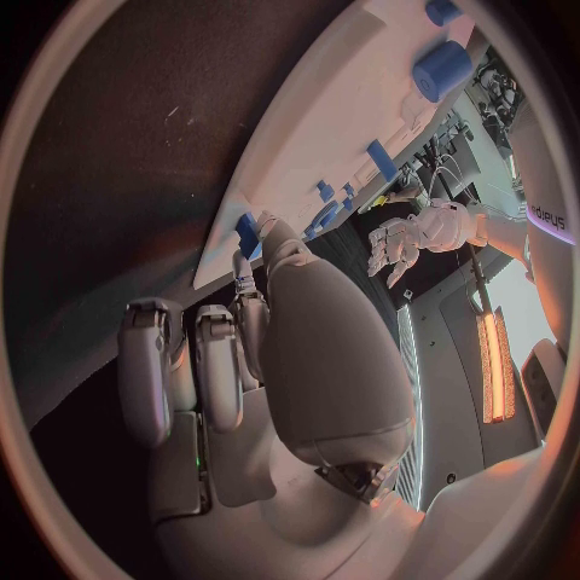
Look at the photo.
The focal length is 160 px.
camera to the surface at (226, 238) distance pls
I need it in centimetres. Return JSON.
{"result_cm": 13.6}

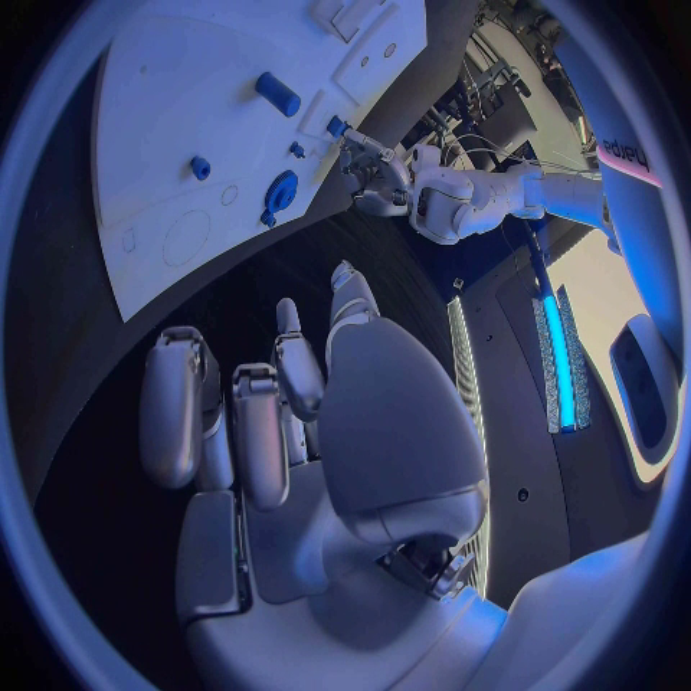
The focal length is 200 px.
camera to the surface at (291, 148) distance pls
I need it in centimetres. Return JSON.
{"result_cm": 20.4}

